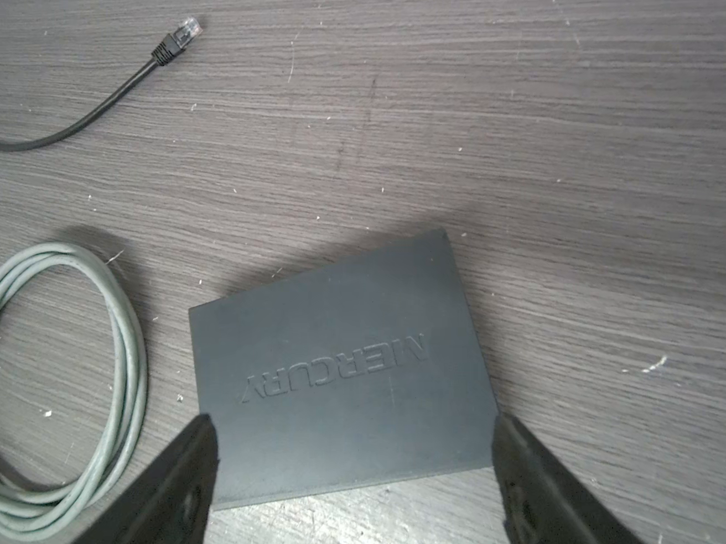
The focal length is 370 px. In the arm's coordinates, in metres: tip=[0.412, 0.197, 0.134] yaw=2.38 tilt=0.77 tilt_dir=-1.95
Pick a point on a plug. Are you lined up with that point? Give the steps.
Plug: pixel (173, 45)
Where the gripper would land if it went straight down: (417, 374)
Error right in the image ~ -0.179 m
Error up in the image ~ 0.215 m
Image right, in the arm's axes = (cos(yaw), sin(yaw)) = (cos(2.38), sin(2.38)) = (-0.724, 0.690)
Image up, in the arm's axes = (-sin(yaw), cos(yaw)) = (-0.690, -0.724)
Move = error right * image right + error up * image up = -0.179 * (-0.724, 0.690) + 0.215 * (-0.690, -0.724) = (-0.019, -0.279) m
Target = tip + move = (0.412, 0.197) + (-0.019, -0.279) = (0.393, -0.082) m
Length of the move = sqrt((-0.019)**2 + (-0.279)**2) = 0.280 m
Lined up (within 0.02 m)? 0.280 >= 0.02, so no
